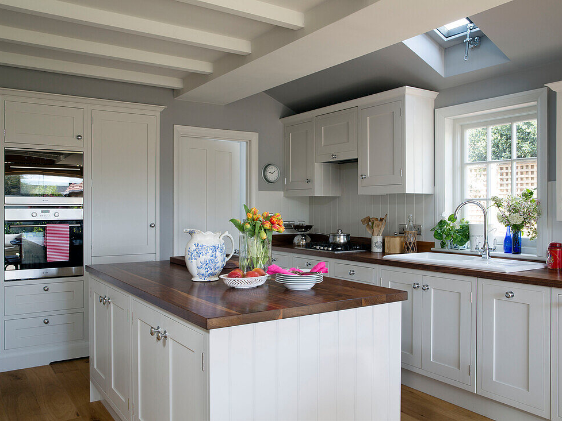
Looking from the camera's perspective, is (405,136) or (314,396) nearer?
(314,396)

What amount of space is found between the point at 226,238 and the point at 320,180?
1246 millimetres

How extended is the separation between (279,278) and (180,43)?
2.03m

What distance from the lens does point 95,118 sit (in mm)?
4188

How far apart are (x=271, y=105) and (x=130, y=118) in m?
1.64

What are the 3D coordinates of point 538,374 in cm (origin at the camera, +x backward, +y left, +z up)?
(-265, -148, -94)

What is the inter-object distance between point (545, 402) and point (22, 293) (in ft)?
13.0

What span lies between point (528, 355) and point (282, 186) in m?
3.21

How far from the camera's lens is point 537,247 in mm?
3280

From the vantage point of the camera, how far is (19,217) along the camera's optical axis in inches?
152

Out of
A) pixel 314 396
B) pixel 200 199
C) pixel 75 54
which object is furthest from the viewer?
pixel 200 199

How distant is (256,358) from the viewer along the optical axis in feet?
5.70

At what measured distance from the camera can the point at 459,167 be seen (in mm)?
3949

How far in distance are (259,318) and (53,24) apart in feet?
8.74

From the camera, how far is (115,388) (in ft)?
8.58

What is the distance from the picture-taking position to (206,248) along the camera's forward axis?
7.92 feet

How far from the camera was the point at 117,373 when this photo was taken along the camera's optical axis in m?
2.58

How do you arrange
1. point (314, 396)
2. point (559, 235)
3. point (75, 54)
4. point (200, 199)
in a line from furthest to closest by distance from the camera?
1. point (200, 199)
2. point (75, 54)
3. point (559, 235)
4. point (314, 396)

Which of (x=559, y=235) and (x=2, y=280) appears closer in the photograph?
(x=559, y=235)

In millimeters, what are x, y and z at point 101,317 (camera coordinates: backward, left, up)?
(-2874, 1136, -681)

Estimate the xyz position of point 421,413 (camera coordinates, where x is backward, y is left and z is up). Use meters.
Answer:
(-3.01, -0.92, -1.33)

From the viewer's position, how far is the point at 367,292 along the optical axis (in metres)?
2.14

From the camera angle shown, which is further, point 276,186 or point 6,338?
point 276,186
